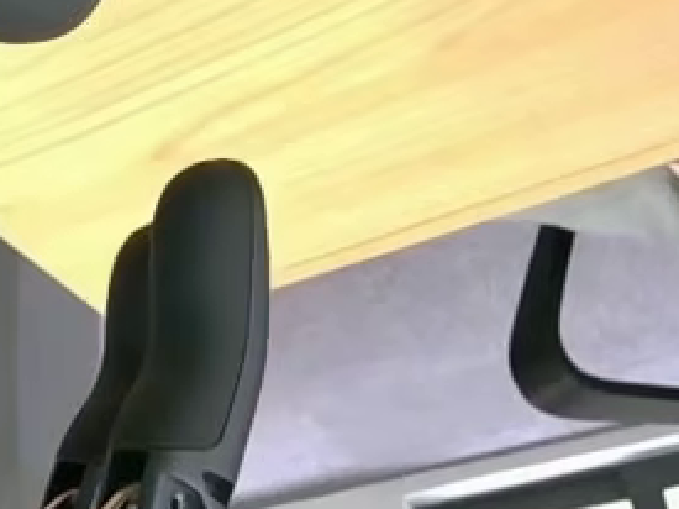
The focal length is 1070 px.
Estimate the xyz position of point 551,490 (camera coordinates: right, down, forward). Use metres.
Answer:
(0.619, 0.717, 3.391)

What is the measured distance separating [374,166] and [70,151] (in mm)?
137

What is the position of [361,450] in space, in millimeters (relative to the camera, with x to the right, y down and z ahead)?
(52, 555, 3064)

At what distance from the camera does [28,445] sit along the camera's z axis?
3.780 ft

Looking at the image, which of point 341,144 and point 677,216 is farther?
point 677,216

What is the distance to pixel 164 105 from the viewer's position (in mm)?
430

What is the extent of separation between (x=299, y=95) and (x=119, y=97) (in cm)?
7.3

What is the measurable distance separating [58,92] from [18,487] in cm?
81.4

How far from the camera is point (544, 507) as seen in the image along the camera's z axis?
11.102 feet

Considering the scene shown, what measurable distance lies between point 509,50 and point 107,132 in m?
0.162

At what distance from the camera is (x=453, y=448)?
10.348 ft

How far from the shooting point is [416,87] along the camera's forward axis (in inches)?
17.82

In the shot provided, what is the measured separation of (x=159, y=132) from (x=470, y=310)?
2.012 meters

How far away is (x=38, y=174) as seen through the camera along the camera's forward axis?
1.477 feet

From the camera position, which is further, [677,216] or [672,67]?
[677,216]

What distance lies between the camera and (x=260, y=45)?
0.413 m

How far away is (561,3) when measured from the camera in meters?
0.428

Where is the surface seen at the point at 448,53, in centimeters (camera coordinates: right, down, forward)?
(3.9, -7.8, 43.9)

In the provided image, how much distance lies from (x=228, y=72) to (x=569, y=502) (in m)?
3.134

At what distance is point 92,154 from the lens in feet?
1.466

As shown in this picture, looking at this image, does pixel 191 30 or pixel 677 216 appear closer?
pixel 191 30
